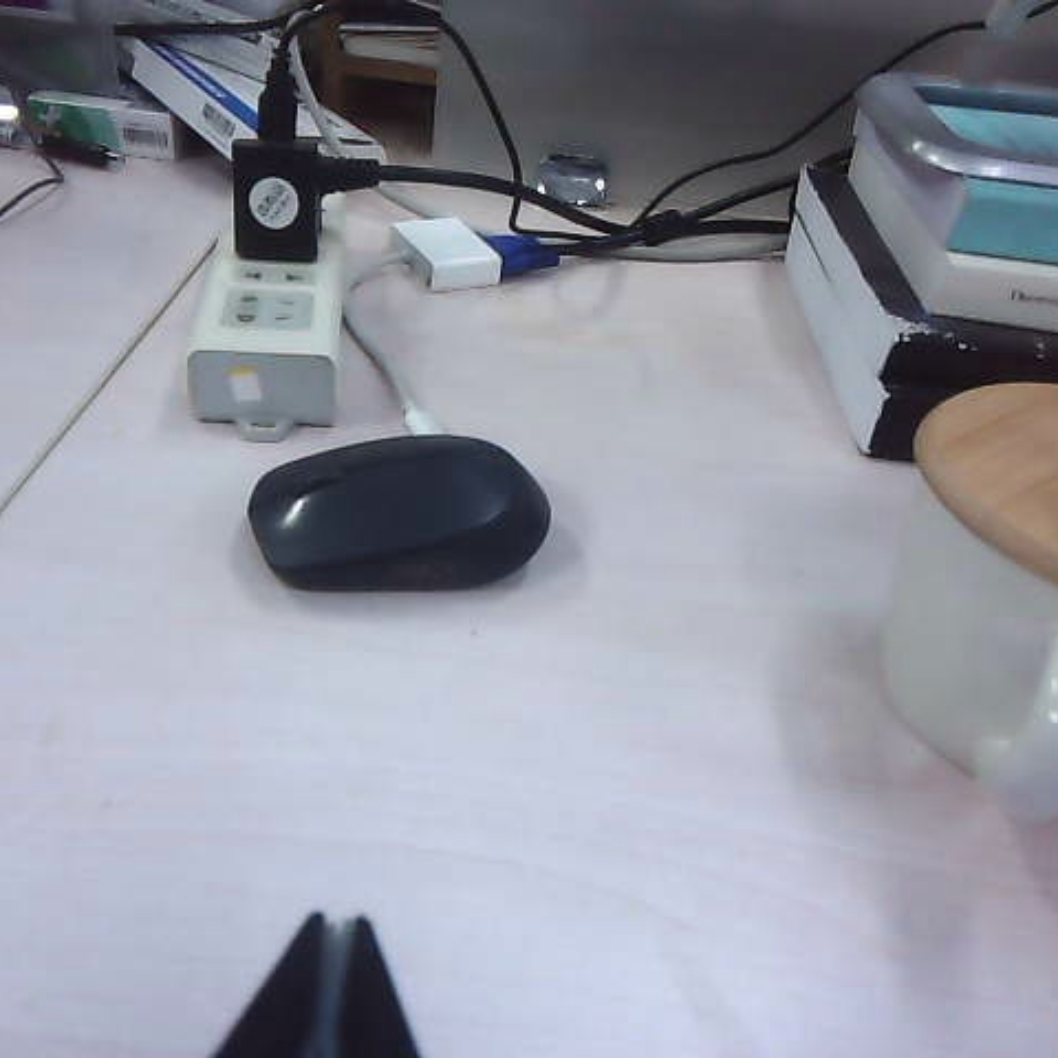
Question: Name the side of the mug @ (1001, 662) where the black mouse @ (400, 512) isn't, right or left.
Answer: right

Question: Would moving the mug @ (1001, 662) rightward in the camera view bring it horizontally closer to the power strip @ (263, 362)?
Answer: no

